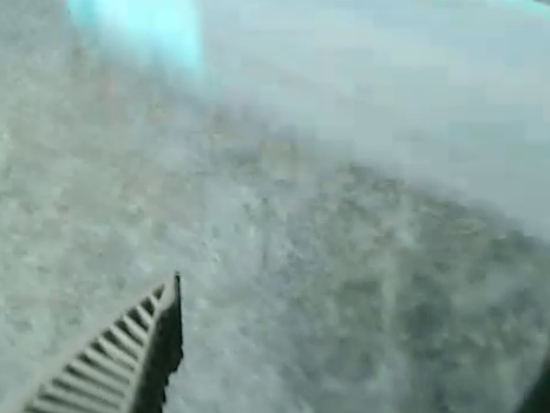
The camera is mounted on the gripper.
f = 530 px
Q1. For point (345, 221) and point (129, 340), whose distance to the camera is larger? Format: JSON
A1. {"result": "point (345, 221)"}

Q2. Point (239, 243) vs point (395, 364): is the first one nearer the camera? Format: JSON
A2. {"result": false}

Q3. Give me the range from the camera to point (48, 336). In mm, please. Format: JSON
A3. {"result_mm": 207}

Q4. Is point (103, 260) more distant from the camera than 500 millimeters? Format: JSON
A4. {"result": false}

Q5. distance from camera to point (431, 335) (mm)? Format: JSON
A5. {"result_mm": 183}

